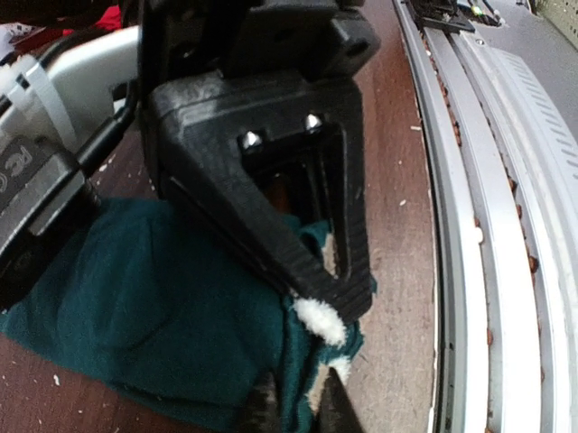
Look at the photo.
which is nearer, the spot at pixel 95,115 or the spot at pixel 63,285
the spot at pixel 95,115
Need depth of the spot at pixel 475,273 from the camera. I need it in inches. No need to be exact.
roughly 5 inches
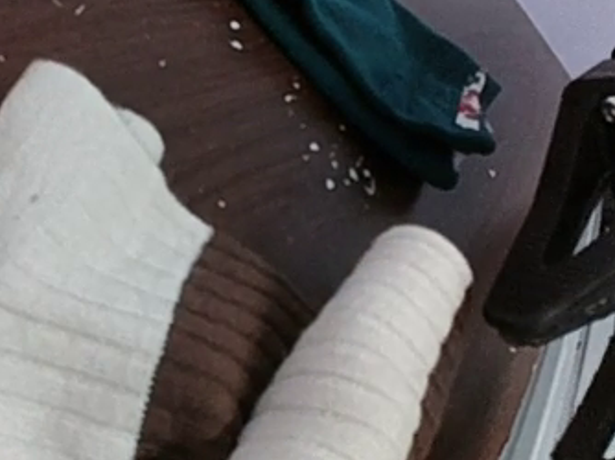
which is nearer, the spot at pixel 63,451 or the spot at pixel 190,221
the spot at pixel 63,451
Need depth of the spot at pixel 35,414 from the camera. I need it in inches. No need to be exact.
roughly 3 inches
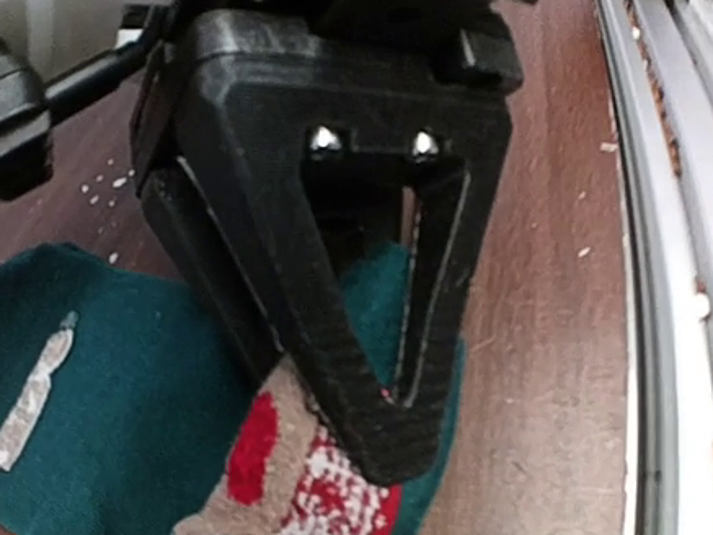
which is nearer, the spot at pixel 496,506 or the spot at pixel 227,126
the spot at pixel 227,126
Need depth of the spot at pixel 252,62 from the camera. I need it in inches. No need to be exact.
roughly 3 inches
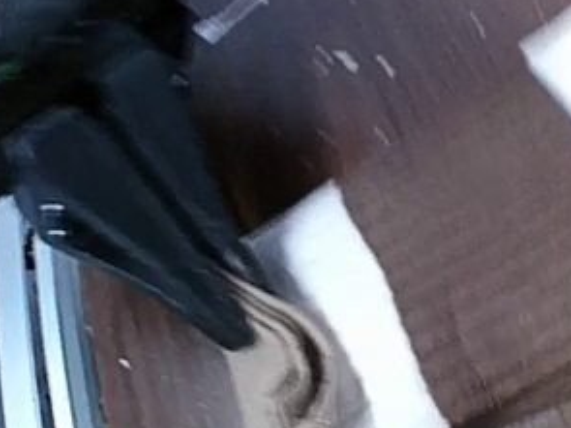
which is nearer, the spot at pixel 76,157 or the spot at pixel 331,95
the spot at pixel 76,157
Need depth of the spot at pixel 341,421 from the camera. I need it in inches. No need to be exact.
roughly 7 inches
